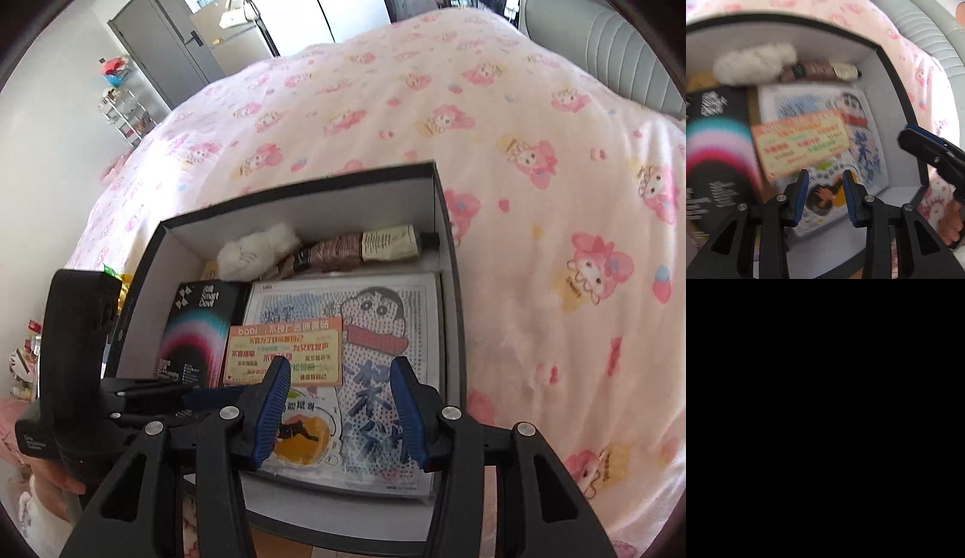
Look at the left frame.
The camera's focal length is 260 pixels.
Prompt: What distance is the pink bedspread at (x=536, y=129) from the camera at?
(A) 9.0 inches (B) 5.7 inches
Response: (A) 9.0 inches

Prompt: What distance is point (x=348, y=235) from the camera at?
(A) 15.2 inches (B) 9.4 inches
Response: (B) 9.4 inches

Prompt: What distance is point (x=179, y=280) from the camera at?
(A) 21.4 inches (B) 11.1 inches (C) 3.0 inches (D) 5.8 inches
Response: (B) 11.1 inches

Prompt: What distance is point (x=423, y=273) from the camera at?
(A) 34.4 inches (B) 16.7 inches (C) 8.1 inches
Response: (C) 8.1 inches

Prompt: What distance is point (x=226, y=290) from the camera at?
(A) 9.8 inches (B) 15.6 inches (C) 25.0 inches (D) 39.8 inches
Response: (A) 9.8 inches

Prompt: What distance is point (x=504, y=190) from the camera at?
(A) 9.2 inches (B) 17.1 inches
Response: (A) 9.2 inches

